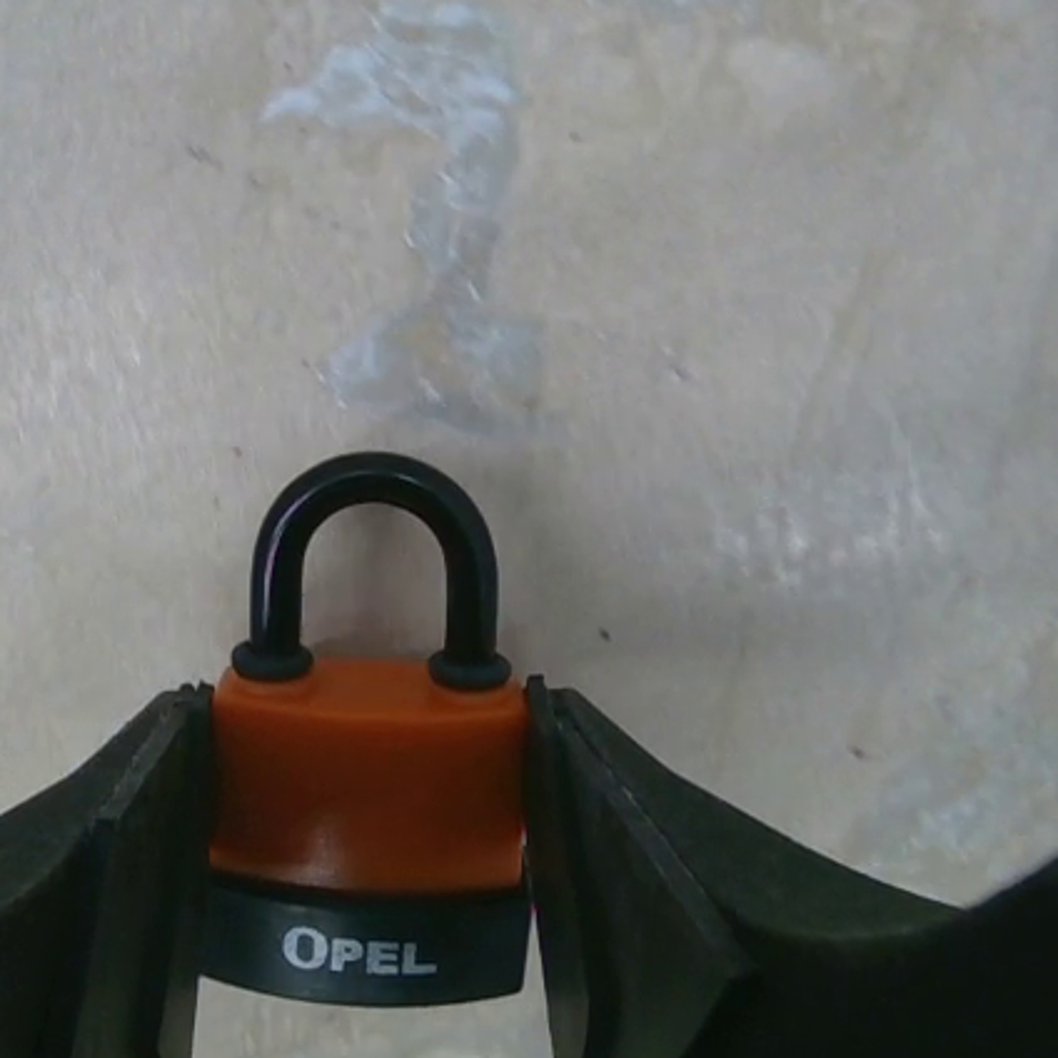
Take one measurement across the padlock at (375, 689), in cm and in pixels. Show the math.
Physical size ≈ 7.2 cm
Edges: (363, 1005), (384, 456)
Apparent size = √((384 − 363)² + (1005 − 456)²) = 549 px
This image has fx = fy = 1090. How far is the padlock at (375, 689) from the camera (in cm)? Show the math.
Depth = focal length × physical size / apparent size = 1090 × 7.2 / 549 = 14.3 cm
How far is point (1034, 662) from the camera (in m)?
0.16
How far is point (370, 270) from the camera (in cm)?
14.9
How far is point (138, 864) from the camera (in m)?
0.09
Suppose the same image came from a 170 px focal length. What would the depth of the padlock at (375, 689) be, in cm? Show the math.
Depth = focal length × physical size / apparent size = 170 × 7.2 / 549 = 2.2 cm
